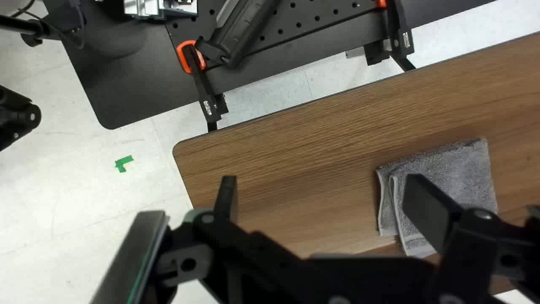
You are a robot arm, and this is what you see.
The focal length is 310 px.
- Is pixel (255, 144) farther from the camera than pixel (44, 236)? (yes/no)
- no
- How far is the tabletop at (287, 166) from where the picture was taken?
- 0.527m
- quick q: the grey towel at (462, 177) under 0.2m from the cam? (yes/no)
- no
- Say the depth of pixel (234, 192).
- 0.138m
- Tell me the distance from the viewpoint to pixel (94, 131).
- 1.187m
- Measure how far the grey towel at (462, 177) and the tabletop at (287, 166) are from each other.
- 0.301m
